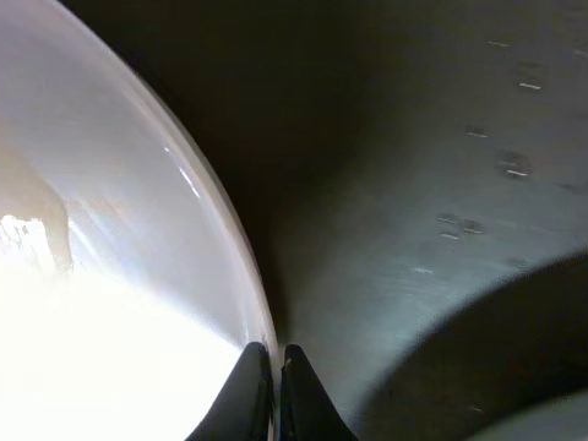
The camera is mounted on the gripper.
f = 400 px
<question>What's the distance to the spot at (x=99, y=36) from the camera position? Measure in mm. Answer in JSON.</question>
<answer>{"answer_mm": 85}</answer>
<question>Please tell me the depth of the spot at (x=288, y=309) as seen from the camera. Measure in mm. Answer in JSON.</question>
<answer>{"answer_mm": 100}</answer>
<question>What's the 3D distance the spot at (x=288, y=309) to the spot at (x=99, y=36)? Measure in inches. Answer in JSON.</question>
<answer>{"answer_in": 3}</answer>
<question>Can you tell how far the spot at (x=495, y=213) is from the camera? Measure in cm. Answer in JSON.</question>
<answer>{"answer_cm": 9}</answer>
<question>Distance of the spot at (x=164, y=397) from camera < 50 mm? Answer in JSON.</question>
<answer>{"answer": false}</answer>
